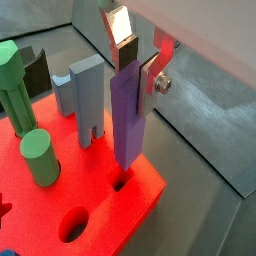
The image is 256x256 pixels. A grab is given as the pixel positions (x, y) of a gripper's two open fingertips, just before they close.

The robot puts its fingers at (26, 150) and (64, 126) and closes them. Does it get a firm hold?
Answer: No

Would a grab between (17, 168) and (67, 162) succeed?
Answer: Yes

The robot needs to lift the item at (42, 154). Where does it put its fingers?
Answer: [[20, 177], [63, 150]]

